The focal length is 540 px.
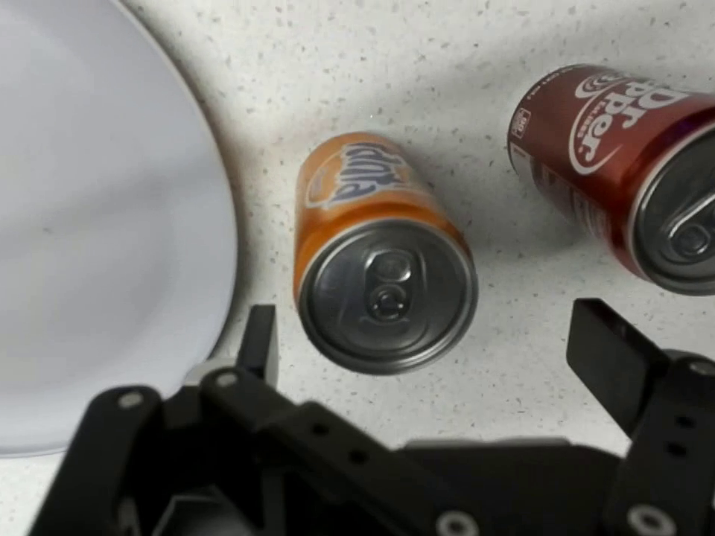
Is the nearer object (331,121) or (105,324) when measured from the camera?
(331,121)

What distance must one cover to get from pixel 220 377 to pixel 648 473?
77 millimetres

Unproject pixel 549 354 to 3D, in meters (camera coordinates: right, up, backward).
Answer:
(0.105, -0.048, -0.309)

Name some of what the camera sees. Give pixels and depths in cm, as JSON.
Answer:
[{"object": "orange can", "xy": [381, 249], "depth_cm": 15.7}]

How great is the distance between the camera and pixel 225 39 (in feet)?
0.722

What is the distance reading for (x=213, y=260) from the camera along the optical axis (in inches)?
9.89

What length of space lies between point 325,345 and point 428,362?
3.3cm

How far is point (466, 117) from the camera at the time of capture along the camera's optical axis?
245 mm

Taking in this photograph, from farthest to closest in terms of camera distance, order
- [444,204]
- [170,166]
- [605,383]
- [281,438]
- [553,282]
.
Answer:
[553,282], [444,204], [170,166], [605,383], [281,438]

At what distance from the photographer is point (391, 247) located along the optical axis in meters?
0.157

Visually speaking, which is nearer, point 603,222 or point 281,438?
point 281,438

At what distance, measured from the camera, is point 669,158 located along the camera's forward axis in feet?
0.501

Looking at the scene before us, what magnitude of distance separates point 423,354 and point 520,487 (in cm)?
8.7

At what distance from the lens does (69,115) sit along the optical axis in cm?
22.3

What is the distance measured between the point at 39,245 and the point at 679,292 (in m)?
0.259

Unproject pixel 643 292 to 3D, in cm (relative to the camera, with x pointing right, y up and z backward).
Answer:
(14.9, -1.3, -29.6)

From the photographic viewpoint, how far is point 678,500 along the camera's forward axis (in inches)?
2.95

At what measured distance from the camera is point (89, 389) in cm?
28.3
